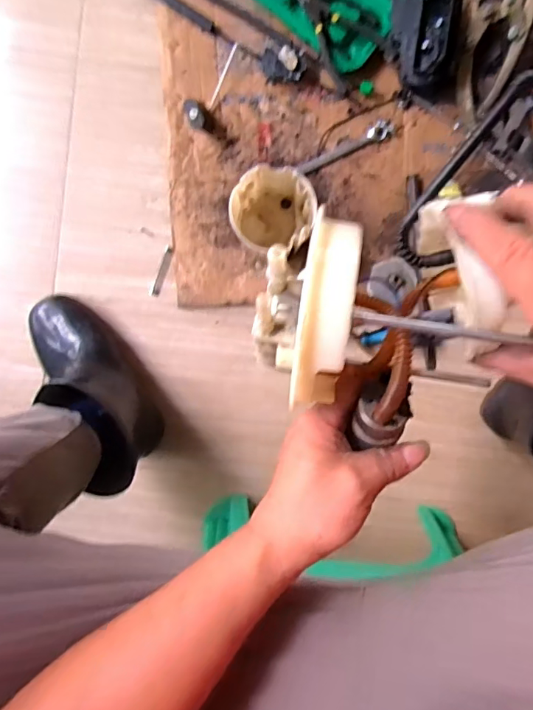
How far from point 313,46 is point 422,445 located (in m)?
0.581

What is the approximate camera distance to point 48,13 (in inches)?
27.81

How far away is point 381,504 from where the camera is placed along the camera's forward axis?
0.743 meters

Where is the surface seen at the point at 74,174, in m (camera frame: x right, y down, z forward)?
(-0.262, -0.249, 0.673)

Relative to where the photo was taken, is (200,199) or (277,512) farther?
(200,199)

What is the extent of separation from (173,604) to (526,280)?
0.825ft

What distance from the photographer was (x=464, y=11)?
62.2 cm

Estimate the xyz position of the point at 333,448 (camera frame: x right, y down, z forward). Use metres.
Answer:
(0.041, 0.056, 0.301)

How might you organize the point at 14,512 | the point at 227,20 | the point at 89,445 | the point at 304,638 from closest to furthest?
the point at 304,638, the point at 14,512, the point at 89,445, the point at 227,20

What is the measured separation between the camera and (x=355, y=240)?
253mm

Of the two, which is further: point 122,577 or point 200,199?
point 200,199

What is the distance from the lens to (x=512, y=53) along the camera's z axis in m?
0.585

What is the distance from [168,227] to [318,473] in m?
0.502

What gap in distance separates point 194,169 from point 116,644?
22.46 inches

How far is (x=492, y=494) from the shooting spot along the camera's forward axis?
2.318 ft

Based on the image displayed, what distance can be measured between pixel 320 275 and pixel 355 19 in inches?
22.10

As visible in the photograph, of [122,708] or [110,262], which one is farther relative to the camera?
[110,262]

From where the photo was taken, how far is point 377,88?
0.650 m

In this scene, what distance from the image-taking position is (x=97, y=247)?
685 mm

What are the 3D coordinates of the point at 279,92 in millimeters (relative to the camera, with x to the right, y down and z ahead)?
(19, -366, 661)

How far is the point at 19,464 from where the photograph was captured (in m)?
0.398

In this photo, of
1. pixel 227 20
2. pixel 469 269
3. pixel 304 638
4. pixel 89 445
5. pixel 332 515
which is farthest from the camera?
pixel 227 20

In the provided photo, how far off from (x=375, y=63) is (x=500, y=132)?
196 mm
